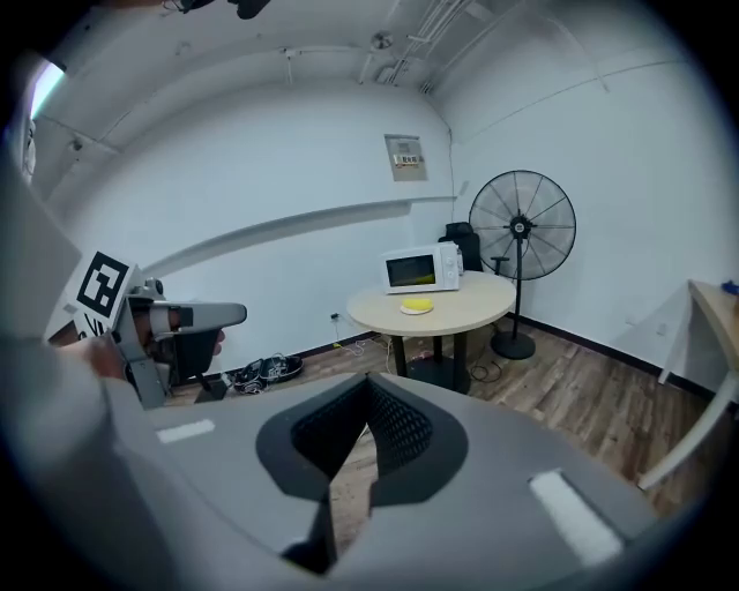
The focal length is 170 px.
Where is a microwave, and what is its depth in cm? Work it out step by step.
Location: (432, 268)
Opposite edges: (382, 273), (461, 264)
Apparent size = sqrt((461 - 382)^2 + (273 - 264)^2) = 80 px
Actual size: about 43.9 cm
Distance = focal length * actual size / apparent size = 170 * 43.9 / 80 = 93.3 cm
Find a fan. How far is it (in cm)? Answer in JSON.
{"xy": [522, 208], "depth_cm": 91.8}
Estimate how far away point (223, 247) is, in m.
1.429
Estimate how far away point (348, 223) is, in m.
1.735
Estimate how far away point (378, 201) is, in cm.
162.3
